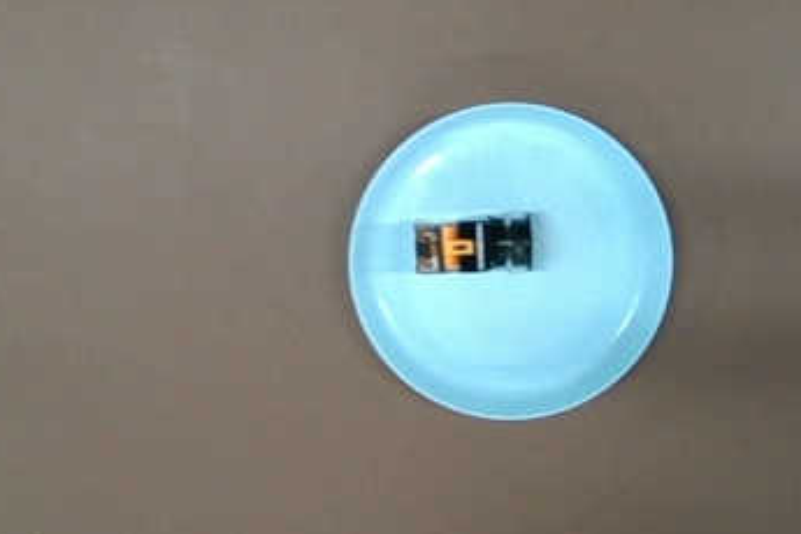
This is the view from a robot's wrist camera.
How wide does the plate measure, in centimeters? Tell me briefly.
18.6 cm or so.
The plate is how far from the camera, in centimeters? Tell me briefly.
54.1 cm.
